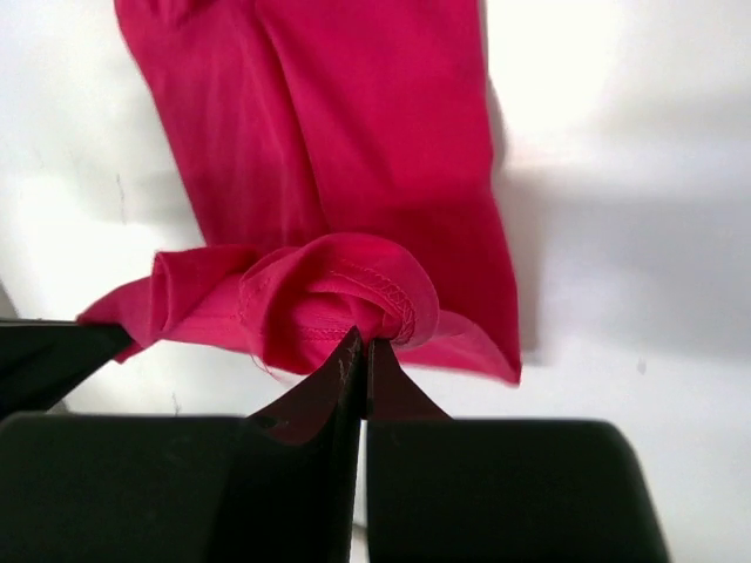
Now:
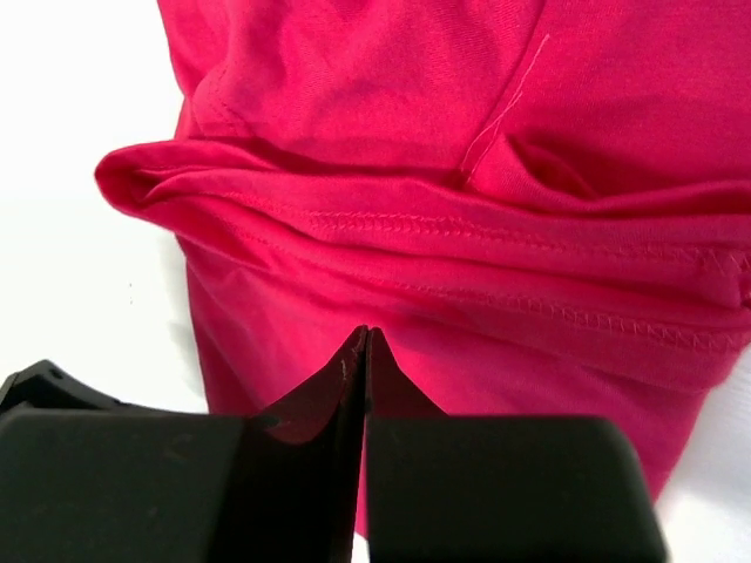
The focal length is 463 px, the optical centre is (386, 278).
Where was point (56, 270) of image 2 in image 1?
[64, 208]
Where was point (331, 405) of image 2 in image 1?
on the gripper
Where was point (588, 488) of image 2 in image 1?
on the gripper
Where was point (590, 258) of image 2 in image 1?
out of view
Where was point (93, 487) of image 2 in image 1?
on the gripper
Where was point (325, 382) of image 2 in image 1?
on the gripper
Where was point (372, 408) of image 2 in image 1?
on the gripper
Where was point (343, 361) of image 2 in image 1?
on the gripper
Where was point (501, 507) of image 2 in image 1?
on the gripper
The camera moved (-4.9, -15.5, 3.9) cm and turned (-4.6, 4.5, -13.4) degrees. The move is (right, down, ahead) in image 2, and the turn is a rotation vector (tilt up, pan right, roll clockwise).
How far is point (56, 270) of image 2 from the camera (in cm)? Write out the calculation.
Match in image 1: (64, 208)
Lens distortion: small
Without the rotation = (64, 208) rotated by (4.6, -4.5, 13.4) degrees = (31, 80)
Shift in y = 80 − 270 = -190 px
Pixels from centre = 80 − 278 = -198 px
Depth = (focal length × move down − pixels from centre × move ahead) ÷ shift = (463 × (-15.5) − (-198) × 3.9) ÷ (-190) = (-7176.5 − (-772.2)) ÷ (-190) = -6404.3 ÷ (-190) = 33.7 cm
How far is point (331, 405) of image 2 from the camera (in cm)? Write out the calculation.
Match in image 1: it moves with the camera, so can't triangulate
Depth by eye ≈ 8.5 cm
